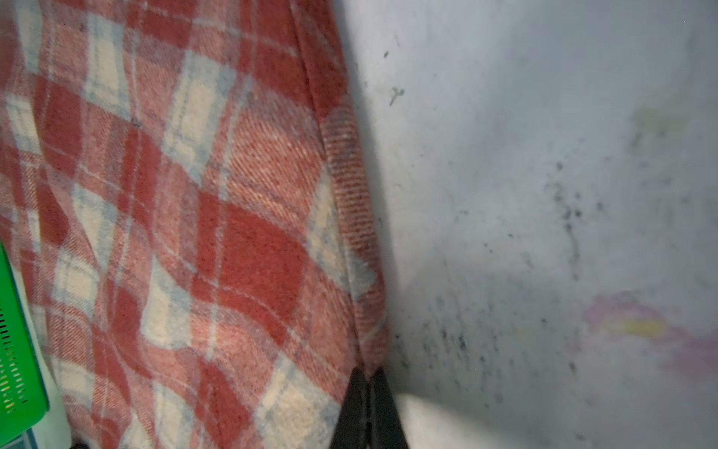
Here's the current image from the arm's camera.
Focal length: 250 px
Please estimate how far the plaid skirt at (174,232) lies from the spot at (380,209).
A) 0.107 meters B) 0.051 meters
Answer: A
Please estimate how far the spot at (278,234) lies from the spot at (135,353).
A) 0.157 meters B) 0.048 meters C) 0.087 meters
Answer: A
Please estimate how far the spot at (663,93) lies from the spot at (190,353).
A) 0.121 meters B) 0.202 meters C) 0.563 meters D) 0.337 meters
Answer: B
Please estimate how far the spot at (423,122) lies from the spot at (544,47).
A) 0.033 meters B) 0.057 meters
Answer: A
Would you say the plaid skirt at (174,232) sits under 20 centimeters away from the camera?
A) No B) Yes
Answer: B
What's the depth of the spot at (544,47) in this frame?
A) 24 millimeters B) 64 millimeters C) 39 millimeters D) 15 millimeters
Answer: B
